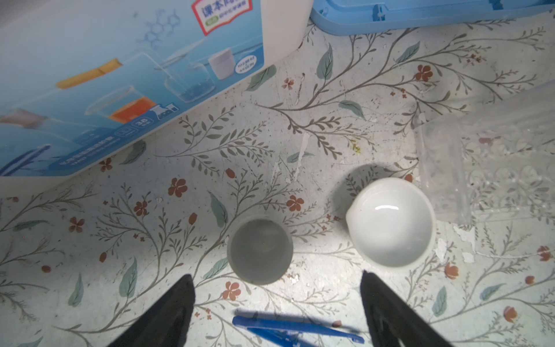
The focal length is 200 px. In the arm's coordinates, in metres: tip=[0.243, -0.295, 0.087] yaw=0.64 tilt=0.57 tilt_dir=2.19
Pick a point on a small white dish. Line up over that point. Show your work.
Small white dish: pixel (390, 213)
Spot straight below the gripper: (275, 246)
Error right in the image ≈ 0.094 m
Error up in the image ≈ 0.026 m
Image right, in the arm's axes = (cos(yaw), sin(yaw)) = (cos(0.64), sin(0.64)) = (0.802, 0.597)
Image up, in the arm's axes = (-sin(yaw), cos(yaw)) = (-0.597, 0.802)
Move = error right × image right + error up × image up = 0.094 × (0.802, 0.597) + 0.026 × (-0.597, 0.802) = (0.060, 0.077) m
New position = tip + move = (0.243, -0.295) + (0.060, 0.077) = (0.303, -0.218) m
Length of the move = √(0.060² + 0.077²) = 0.098 m
Lined up to begin with (within 0.02 m)? 0.098 ≥ 0.02, so no
